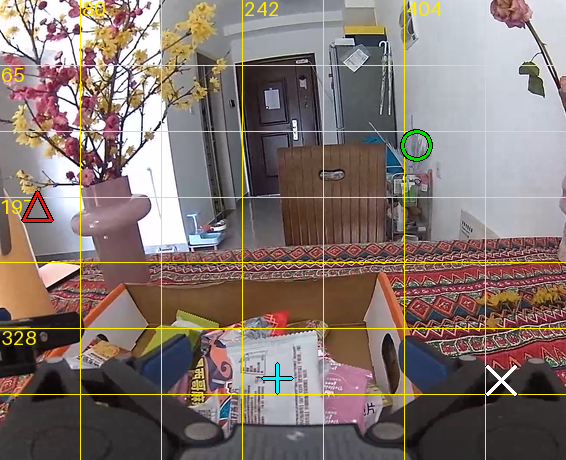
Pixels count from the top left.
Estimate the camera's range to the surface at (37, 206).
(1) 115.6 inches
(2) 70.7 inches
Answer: (1) 115.6 inches
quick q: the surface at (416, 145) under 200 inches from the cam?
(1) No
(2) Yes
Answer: (2) Yes
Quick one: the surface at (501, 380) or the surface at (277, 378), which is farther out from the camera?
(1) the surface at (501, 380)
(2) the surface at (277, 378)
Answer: (2) the surface at (277, 378)
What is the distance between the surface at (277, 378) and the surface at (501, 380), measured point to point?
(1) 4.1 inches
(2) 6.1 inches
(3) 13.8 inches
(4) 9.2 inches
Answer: (2) 6.1 inches
